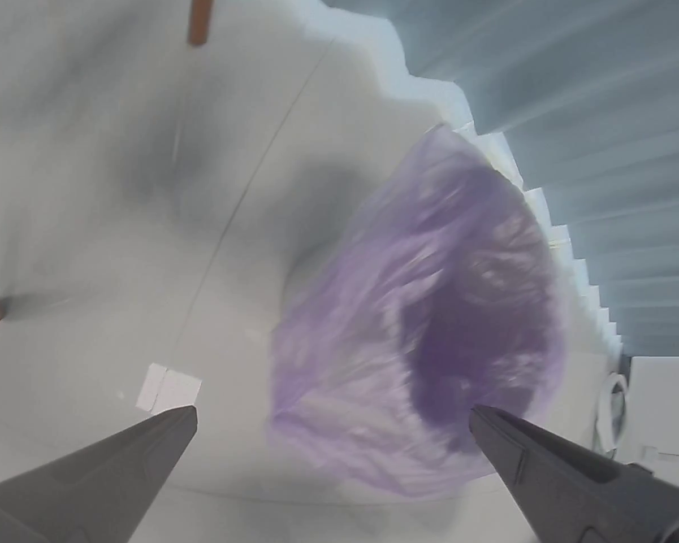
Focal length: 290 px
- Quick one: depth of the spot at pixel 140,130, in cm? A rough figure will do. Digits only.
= 29
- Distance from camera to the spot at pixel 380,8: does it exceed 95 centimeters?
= No.
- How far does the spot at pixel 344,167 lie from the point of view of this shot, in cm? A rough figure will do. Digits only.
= 43
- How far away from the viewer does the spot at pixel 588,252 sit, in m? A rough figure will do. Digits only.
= 0.80
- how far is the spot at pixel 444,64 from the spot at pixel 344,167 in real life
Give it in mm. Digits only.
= 301
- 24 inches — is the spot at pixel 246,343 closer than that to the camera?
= Yes.
